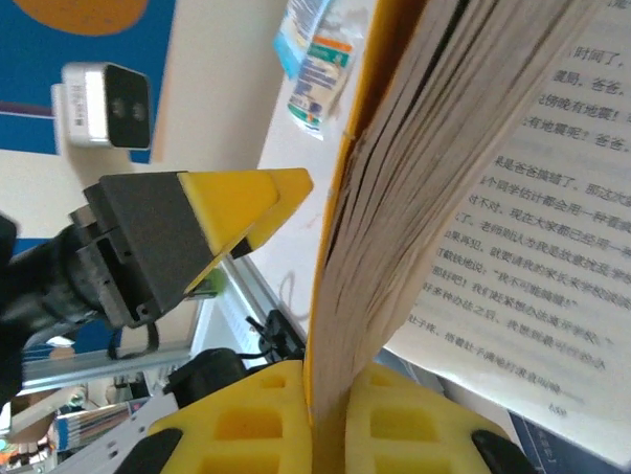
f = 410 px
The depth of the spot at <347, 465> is 6 centimeters.
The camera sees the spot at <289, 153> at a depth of 52 centimeters.
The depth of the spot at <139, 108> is 23 centimeters.
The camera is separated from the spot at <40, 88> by 46 centimeters.
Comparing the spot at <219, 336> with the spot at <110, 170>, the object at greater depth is the spot at <219, 336>.
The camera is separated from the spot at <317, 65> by 46 centimeters.
